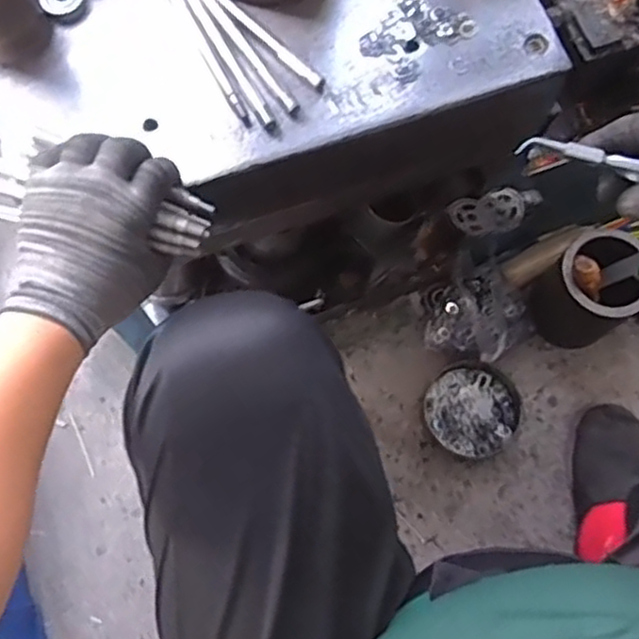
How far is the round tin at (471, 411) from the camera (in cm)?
92.7
